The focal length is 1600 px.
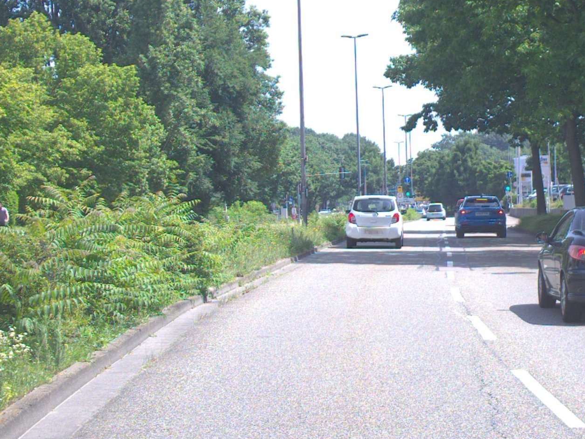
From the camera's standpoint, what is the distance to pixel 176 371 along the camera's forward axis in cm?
1405

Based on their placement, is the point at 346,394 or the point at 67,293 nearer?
the point at 346,394

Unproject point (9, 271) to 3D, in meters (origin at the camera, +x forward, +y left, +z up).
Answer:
(13.24, 2.33, -0.43)

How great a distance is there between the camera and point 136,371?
555 inches

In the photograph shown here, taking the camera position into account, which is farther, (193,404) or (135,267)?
(135,267)

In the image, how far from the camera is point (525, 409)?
452 inches

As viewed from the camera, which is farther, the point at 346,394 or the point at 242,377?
the point at 242,377

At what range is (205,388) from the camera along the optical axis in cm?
1282

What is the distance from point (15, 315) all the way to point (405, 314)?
27.3 feet

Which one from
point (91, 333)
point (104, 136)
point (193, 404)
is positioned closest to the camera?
point (193, 404)

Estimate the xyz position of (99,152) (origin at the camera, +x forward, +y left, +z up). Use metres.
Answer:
(79.24, 9.52, 3.28)

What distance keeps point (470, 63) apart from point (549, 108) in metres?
2.99

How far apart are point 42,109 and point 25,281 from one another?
1903 inches

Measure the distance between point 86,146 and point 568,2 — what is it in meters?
36.6

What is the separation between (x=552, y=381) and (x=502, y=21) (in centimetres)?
3611

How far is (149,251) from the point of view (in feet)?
56.7

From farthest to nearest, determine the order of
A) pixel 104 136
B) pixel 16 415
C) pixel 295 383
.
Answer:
pixel 104 136 → pixel 295 383 → pixel 16 415

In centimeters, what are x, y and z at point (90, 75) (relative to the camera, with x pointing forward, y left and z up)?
(7924, 996, 703)

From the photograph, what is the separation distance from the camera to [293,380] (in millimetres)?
13307

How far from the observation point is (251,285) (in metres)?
26.2

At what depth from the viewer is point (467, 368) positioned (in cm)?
1412

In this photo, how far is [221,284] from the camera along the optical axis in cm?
2252

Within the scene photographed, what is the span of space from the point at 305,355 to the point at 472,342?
215 cm
